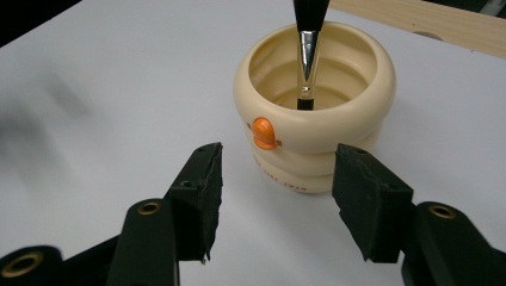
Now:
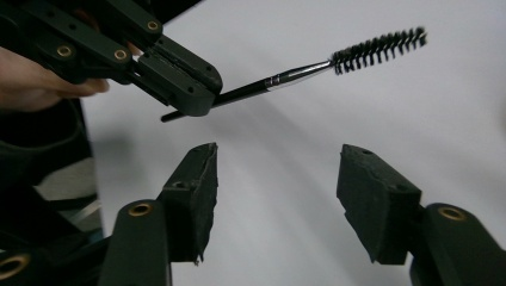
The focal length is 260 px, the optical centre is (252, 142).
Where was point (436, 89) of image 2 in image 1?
[227, 114]
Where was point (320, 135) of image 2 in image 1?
[147, 156]
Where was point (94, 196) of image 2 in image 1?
out of view
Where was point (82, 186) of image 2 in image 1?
out of view
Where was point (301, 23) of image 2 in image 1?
[147, 48]
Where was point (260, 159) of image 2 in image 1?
[100, 181]
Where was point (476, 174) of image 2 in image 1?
[235, 178]
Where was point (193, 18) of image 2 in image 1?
[49, 33]
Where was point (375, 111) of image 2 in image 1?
[186, 133]
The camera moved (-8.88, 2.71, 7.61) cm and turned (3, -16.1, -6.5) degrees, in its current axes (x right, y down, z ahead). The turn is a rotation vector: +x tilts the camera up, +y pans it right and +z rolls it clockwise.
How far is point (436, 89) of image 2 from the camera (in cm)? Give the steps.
In image 1: (227, 114)
Lens distortion: small
Corrected for the turn = (227, 114) rotated by (-3, 16.1, 6.5) degrees = (303, 129)
Disparity in x = 303 − 436 = -133 px
Pixels from centre = 303 − 252 = 51 px
Depth = (focal length × move right − pixels from centre × move ahead) ÷ disparity = (260 × (-8.88) − 51 × 7.61) ÷ (-133) = (-2308.8 − 388.11) ÷ (-133) = -2696.91 ÷ (-133) = 20.3 cm
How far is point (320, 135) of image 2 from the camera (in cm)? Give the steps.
In image 1: (147, 156)
Lens distortion: small
Corrected for the turn = (147, 156) rotated by (-3, 16.1, 6.5) degrees = (223, 161)
Disparity in x = 223 − 320 = -97 px
Pixels from centre = 223 − 252 = -29 px
Depth = (focal length × move right − pixels from centre × move ahead) ÷ disparity = (260 × (-8.88) − (-29) × 7.61) ÷ (-97) = (-2308.8 − (-220.69)) ÷ (-97) = -2088.11 ÷ (-97) = 21.5 cm
